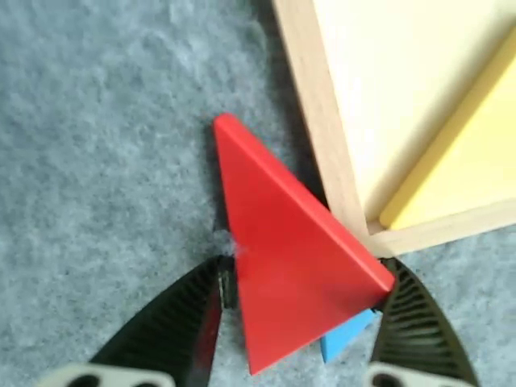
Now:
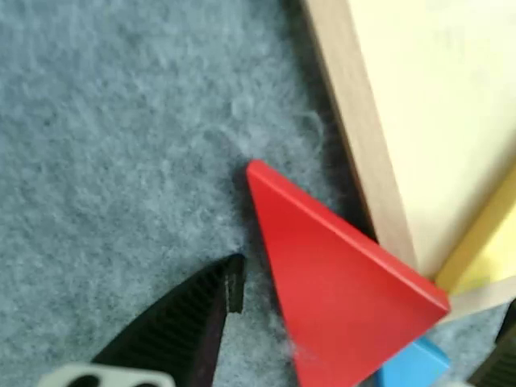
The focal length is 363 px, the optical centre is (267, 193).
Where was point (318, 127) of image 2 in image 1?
[261, 39]
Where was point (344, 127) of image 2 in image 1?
[285, 37]
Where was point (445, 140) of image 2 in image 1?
[392, 66]
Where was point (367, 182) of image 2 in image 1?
[307, 101]
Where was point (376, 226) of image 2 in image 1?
[315, 151]
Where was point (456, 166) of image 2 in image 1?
[403, 95]
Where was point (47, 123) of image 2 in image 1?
out of view
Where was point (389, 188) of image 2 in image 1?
[330, 109]
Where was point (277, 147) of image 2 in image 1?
[219, 60]
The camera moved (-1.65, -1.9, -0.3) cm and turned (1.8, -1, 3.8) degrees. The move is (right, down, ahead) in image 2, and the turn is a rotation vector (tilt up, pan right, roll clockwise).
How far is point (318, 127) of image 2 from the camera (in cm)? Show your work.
Match in image 1: (261, 39)
Lens distortion: small
Without the rotation = (261, 39) rotated by (-1.8, 1, -3.8) degrees = (258, 53)
Disparity in y = 53 - 127 = -74 px
Pixels from centre = 53 - 193 = -140 px
Depth = (focal length · move down - pixels from centre · move ahead) / disparity = (363 · (-1.9) - (-140) · (-0.3)) / (-74) = (-689.7 - 42) / (-74) = -731.7 / (-74) = 9.9 cm
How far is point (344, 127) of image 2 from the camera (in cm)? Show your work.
Match in image 1: (285, 37)
Lens distortion: small
Without the rotation = (285, 37) rotated by (-1.8, 1, -3.8) degrees = (281, 49)
Disparity in y = 49 - 127 = -78 px
Pixels from centre = 49 - 193 = -144 px
Depth = (focal length · move down - pixels from centre · move ahead) / disparity = (363 · (-1.9) - (-144) · (-0.3)) / (-78) = (-689.7 - 43.2) / (-78) = -732.9 / (-78) = 9.4 cm
